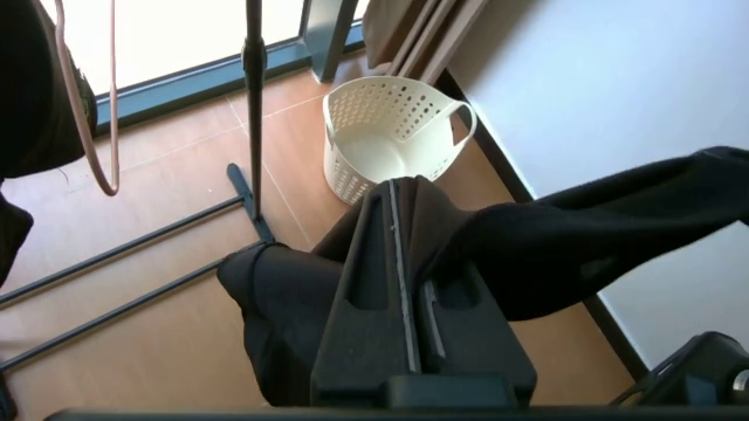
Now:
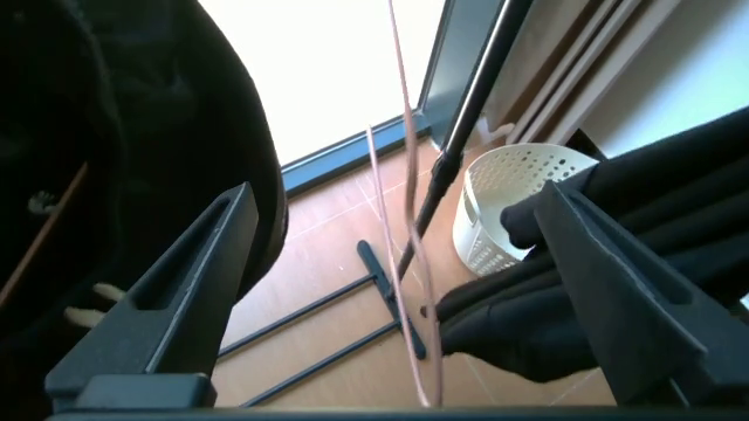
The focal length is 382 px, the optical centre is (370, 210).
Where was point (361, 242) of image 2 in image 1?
[230, 165]
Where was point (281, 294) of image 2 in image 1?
[142, 215]
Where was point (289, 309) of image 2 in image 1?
[150, 228]
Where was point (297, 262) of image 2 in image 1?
[161, 182]
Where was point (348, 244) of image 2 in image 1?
[217, 167]
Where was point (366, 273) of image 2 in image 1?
[235, 195]
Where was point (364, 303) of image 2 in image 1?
[231, 224]
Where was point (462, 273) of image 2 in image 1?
[330, 199]
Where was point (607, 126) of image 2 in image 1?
[471, 73]
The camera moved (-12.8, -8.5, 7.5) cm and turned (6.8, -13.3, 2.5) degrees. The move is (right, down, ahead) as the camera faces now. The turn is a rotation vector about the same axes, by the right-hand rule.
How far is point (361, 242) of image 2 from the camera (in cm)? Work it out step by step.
Match in image 1: (230, 165)
Lens distortion: small
Corrected for the turn = (230, 165) rotated by (-6.8, 13.3, -2.5) degrees = (324, 216)
Disparity in x = 324 - 361 = -37 px
Pixels from centre = 324 - 370 = -46 px
Depth = (focal length * move right - pixels from centre * move ahead) / disparity = (382 * (-12.8) - (-46) * 7.5) / (-37) = (-4889.6 - (-345)) / (-37) = -4544.6 / (-37) = 122.8 cm
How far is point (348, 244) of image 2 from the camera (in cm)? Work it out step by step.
Match in image 1: (217, 167)
Lens distortion: small
Corrected for the turn = (217, 167) rotated by (-6.8, 13.3, -2.5) degrees = (313, 218)
Disparity in x = 313 - 348 = -35 px
Pixels from centre = 313 - 370 = -57 px
Depth = (focal length * move right - pixels from centre * move ahead) / disparity = (382 * (-12.8) - (-57) * 7.5) / (-35) = (-4889.6 - (-427.5)) / (-35) = -4462.1 / (-35) = 127.5 cm
